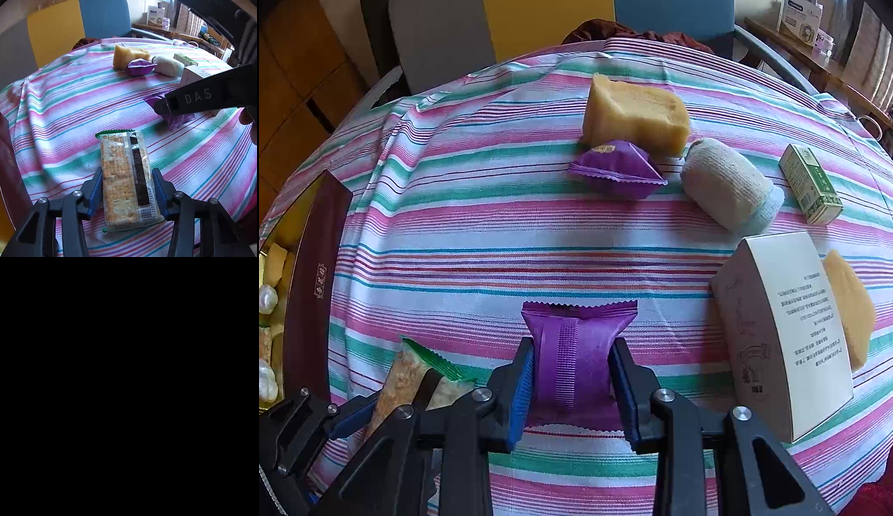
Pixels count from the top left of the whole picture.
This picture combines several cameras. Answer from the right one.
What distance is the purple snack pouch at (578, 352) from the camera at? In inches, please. approx. 4.0 in
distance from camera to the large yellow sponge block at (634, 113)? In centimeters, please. approx. 16.3 cm
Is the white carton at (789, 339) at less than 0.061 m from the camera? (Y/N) N
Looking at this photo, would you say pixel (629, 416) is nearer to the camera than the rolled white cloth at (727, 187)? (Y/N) Y
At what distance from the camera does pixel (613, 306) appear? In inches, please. approx. 4.8 in
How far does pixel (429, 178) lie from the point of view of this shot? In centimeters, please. approx. 21.4 cm
